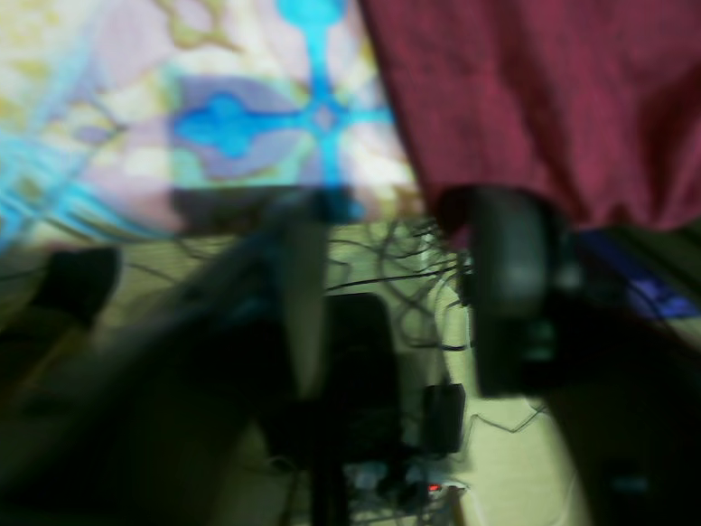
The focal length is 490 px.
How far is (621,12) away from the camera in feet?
0.305

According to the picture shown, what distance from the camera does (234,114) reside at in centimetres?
9.4

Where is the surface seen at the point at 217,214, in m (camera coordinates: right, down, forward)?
(-0.026, -0.010, 0.104)

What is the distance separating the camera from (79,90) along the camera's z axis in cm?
9.1

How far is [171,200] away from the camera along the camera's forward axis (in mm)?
102

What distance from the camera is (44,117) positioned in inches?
3.64

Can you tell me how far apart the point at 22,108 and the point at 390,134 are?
0.064 metres

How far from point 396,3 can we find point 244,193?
46mm

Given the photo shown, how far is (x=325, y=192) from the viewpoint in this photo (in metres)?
0.102

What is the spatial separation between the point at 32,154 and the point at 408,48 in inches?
2.78

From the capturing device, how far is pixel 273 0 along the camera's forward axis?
86 mm

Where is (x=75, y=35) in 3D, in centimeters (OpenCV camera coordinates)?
(-4.5, -3.8, 8.7)

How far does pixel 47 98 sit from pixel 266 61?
0.123 feet

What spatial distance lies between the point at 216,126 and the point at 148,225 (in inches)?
0.98

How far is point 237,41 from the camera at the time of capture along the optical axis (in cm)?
8.8

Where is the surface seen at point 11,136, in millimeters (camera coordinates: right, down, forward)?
(-59, -22, 94)

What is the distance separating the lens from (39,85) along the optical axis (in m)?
0.090

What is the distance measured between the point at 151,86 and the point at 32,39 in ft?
0.061
